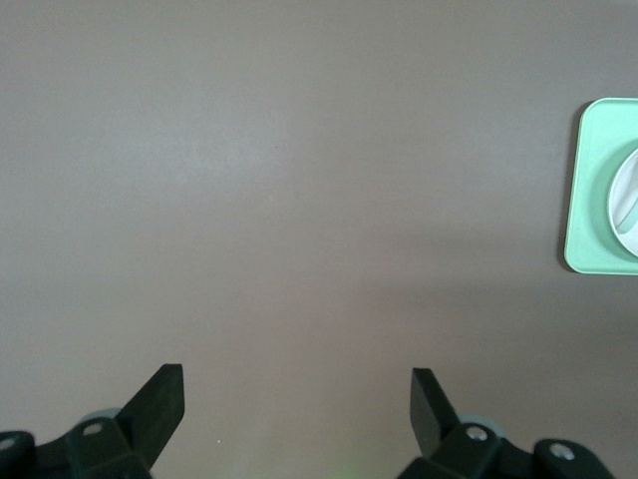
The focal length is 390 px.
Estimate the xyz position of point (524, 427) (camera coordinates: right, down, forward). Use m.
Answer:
(0.346, 0.313, 0.653)

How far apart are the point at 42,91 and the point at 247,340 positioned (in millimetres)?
509

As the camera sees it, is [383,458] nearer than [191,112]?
No

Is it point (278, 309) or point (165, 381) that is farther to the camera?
point (278, 309)

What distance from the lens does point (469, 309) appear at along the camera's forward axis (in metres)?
0.63

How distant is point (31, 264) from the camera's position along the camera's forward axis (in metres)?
0.64

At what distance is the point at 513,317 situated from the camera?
628 millimetres

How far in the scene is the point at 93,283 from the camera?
63.7 cm

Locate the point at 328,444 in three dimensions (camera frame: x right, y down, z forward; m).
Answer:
(0.011, 0.348, 0.666)

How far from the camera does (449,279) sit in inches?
24.48

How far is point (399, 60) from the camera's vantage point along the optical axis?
57.8 cm

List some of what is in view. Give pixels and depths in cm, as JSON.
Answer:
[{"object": "plate", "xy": [620, 191], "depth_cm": 58.6}]

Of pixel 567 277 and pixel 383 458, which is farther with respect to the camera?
pixel 383 458

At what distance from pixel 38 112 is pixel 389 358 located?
686mm

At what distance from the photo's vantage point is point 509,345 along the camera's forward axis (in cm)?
63.4

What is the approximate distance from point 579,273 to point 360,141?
1.348 ft

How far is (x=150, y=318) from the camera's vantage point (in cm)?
64.3

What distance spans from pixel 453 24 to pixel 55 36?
602 mm
